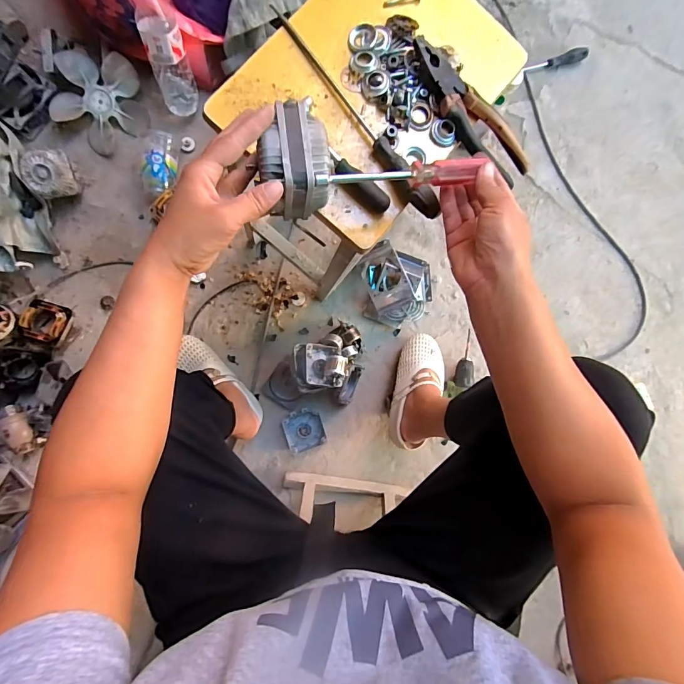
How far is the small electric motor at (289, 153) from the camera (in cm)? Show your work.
Endpoints: (289, 99), (295, 220)
Physical size ≈ 11.5 cm
Size in pixels = √((295 − 289)² + (220 − 99)²) = 121 px
Focal length ≈ 380 px
Depth = focal length × physical size ÷ size in pixels = 380 × 11.5 ÷ 121 = 36.1 cm
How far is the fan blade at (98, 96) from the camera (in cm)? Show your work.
Endpoints: (108, 52), (108, 157)
Physical size ≈ 21.8 cm
Size in pixels = 157 − 52 = 105 px
Depth = focal length × physical size ÷ size in pixels = 380 × 21.8 ÷ 105 = 78.9 cm
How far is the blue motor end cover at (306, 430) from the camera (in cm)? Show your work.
Endpoints: (295, 411), (308, 450)
Physical size ≈ 9.2 cm
Size in pixels = √((308 − 295)² + (450 − 411)²) = 41 px
Depth = focal length × physical size ÷ size in pixels = 380 × 9.2 ÷ 41 = 85.3 cm
